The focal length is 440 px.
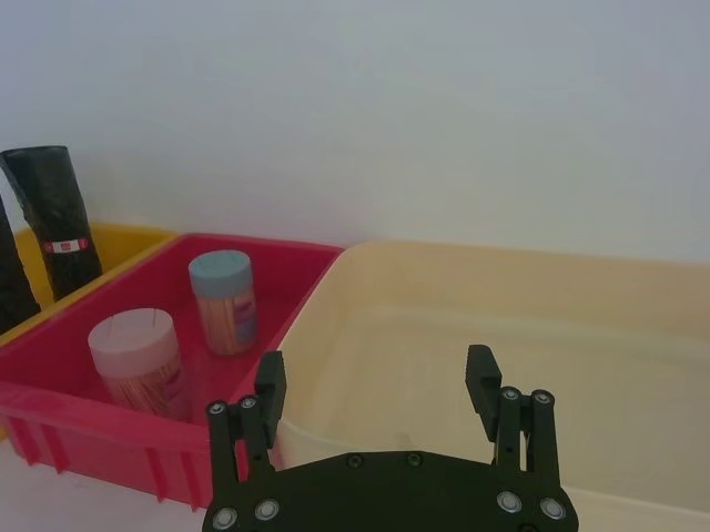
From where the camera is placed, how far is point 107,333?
10.57 inches

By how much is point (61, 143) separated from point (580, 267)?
525 mm

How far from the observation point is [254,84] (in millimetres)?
387

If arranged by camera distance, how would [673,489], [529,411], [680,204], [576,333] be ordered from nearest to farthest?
[529,411]
[673,489]
[680,204]
[576,333]

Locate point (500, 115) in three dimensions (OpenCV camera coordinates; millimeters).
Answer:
(115, -120, 347)

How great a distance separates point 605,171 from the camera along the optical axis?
1.125 feet

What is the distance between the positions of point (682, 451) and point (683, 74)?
25.9cm

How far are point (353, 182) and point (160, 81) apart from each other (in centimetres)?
20.3

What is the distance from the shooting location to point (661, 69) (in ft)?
0.992

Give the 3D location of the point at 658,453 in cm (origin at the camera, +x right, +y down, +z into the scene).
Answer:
(20.3, 12.7, 29.0)

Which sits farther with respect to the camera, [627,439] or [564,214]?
[564,214]

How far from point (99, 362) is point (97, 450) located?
0.050 metres

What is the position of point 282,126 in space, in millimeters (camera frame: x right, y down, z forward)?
(-68, -127, 399)

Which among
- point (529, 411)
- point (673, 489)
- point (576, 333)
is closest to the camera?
point (529, 411)

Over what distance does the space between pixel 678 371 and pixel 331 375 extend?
0.279 metres

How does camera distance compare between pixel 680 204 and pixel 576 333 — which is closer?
pixel 680 204

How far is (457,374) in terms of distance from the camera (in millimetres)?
357

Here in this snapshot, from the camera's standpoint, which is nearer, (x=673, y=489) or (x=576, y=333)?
(x=673, y=489)

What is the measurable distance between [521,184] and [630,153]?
0.081 metres

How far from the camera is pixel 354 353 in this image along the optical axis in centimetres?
37.8

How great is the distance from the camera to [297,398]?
294 millimetres

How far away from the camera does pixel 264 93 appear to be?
0.389 metres

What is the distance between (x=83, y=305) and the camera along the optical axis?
321 mm
